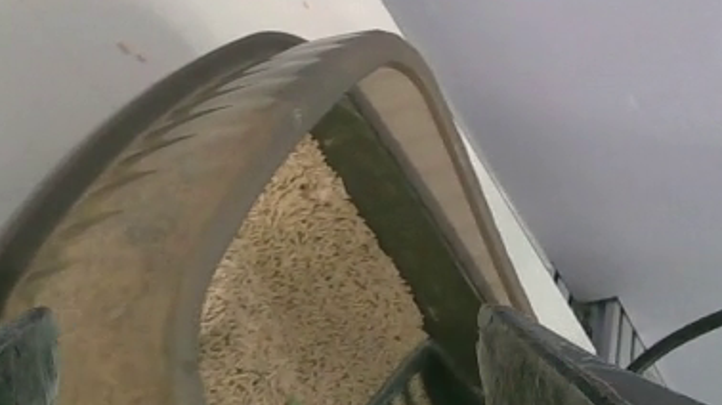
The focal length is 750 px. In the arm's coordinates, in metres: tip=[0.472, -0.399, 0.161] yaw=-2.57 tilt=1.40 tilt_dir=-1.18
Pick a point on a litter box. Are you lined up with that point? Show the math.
Litter box: at (128, 346)
Going straight down, the gripper lands at: (165, 358)
Error right in the image ≈ -0.004 m
Error up in the image ≈ 0.003 m
Image right, in the arm's axes = (cos(yaw), sin(yaw)) = (cos(-2.57), sin(-2.57)) = (-0.841, -0.541)
Image up, in the arm's axes = (-sin(yaw), cos(yaw)) = (0.541, -0.841)
Move = error right × image right + error up × image up = -0.004 × (-0.841, -0.541) + 0.003 × (0.541, -0.841) = (0.005, 0.000) m
New position = tip + move = (0.472, -0.399) + (0.005, 0.000) = (0.477, -0.399) m
Distance to move = √(0.005² + 0.000²) = 0.005 m
Lined up (within 0.02 m)? 0.005 < 0.02, so yes
